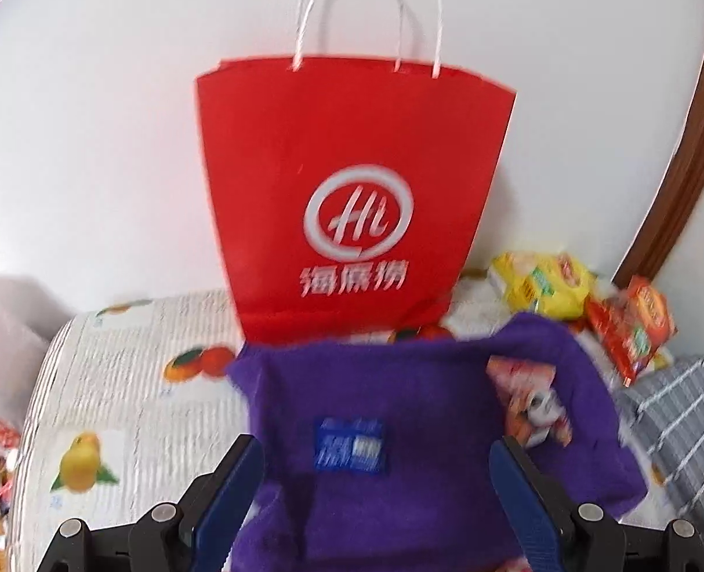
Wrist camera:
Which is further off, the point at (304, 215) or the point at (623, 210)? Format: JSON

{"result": "point at (623, 210)"}

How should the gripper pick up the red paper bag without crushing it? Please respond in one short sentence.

It should lift the bag gently by its white handles.

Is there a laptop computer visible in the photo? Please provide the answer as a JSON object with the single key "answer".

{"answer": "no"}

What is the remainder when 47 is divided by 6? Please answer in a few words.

The remainder is 5

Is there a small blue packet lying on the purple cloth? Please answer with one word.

Yes

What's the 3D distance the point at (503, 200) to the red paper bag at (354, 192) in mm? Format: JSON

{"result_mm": 267}

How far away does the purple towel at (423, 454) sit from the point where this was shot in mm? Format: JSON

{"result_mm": 272}

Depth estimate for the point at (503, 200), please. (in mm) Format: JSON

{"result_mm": 436}

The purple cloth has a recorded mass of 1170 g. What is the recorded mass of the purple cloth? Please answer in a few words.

1170 g

